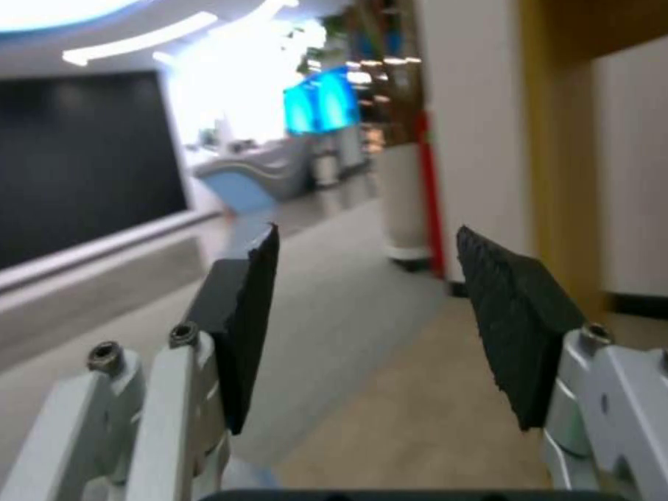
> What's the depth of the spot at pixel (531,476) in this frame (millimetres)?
690
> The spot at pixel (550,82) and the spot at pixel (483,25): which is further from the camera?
spot at pixel (483,25)
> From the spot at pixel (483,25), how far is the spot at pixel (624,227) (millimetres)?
641
